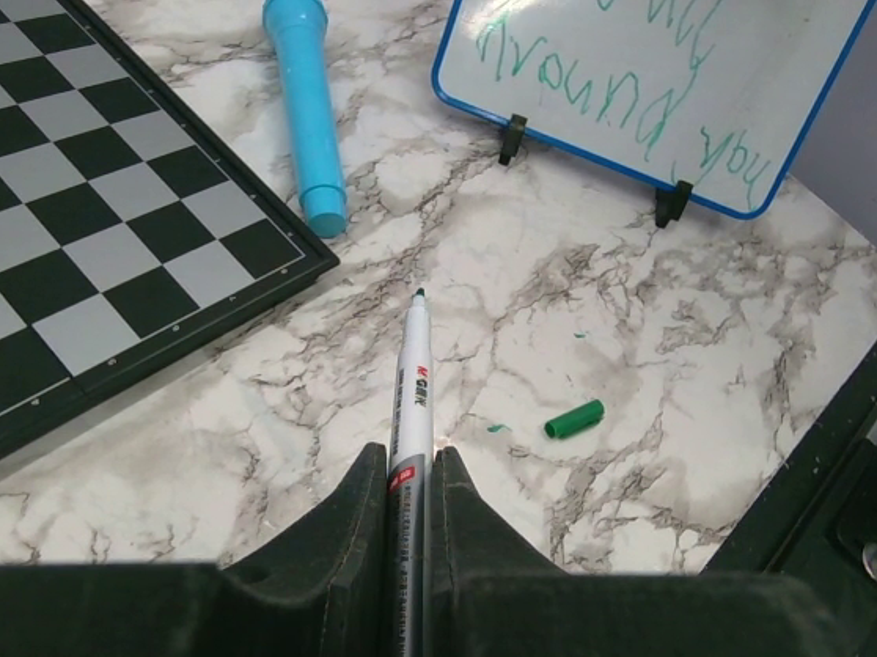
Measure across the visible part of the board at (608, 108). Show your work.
True span ≈ 28.9 cm
Edge pixels: (462, 108), (816, 108)
Span in pixels = 816 - 462 = 354 px
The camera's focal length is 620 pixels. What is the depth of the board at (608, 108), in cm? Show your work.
Depth = focal length × true span / span in pixels = 620 × 28.9 / 354 = 50.6 cm
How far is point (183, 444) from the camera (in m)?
0.314
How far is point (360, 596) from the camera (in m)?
0.063
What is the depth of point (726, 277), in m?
0.512
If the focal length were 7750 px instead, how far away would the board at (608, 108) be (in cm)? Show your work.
Depth = focal length × true span / span in pixels = 7750 × 28.9 / 354 = 632.7 cm
